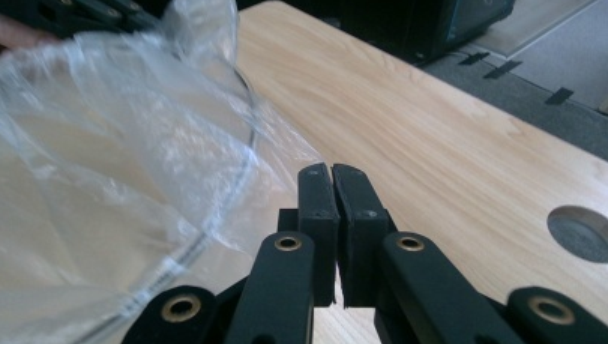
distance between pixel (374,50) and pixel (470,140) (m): 0.19
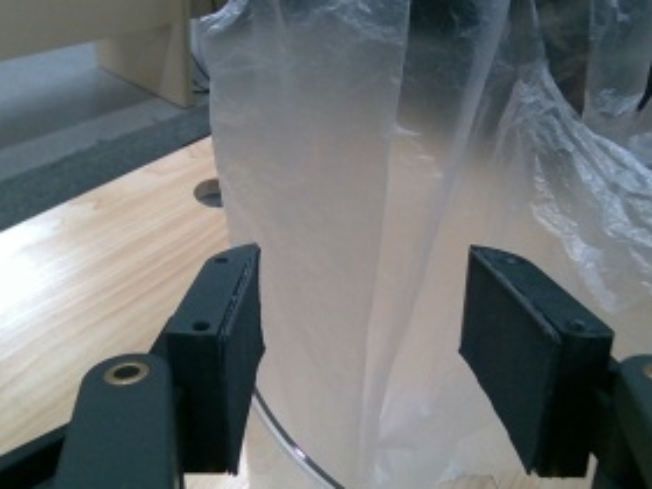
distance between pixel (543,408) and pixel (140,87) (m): 2.28
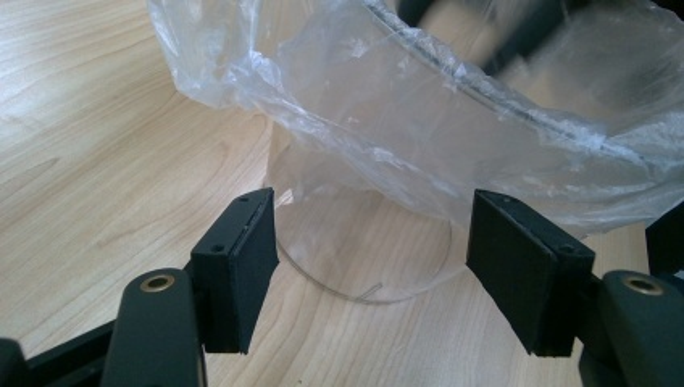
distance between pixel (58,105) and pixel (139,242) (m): 0.11
